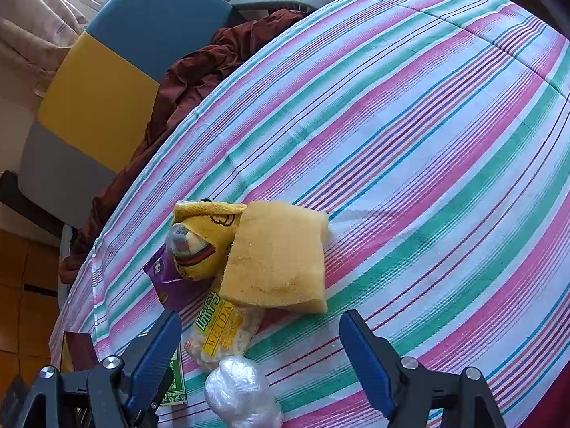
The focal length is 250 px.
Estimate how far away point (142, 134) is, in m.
0.763
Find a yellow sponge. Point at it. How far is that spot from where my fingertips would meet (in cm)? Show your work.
Where the fingertips would meet: at (261, 312), depth ≈ 12.9 cm
Yellow sponge: at (277, 260), depth ≈ 13.3 cm
Forward = object depth - fingertip depth = 13.3 - 12.9 = 0.4 cm
Right of the fingertips ≈ 0.8 cm
Down from the fingertips ≈ -2.8 cm
Distance = √(forward² + right² + down²) = √(0.4² + 0.8² + (-2.8)²) = 2.9 cm
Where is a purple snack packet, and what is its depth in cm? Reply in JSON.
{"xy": [175, 290], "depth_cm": 21.2}
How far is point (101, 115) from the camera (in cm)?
65.1
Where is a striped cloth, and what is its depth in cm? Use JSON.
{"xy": [419, 111], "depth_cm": 14.4}
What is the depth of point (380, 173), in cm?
15.5
